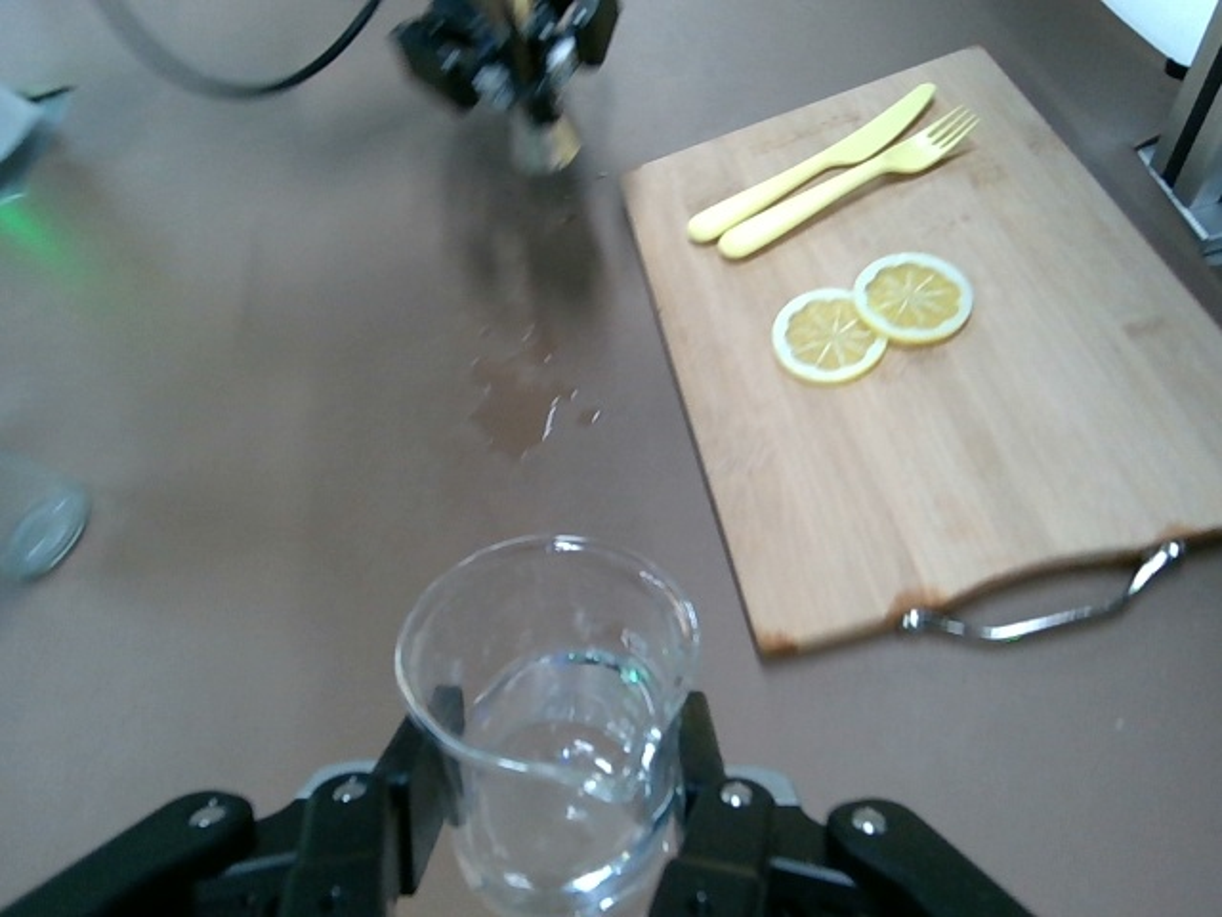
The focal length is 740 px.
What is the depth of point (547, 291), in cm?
47.6
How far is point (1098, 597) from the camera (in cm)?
30.2
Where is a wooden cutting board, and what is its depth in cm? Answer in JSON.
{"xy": [1070, 440], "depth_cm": 32.2}
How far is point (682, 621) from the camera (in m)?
0.191
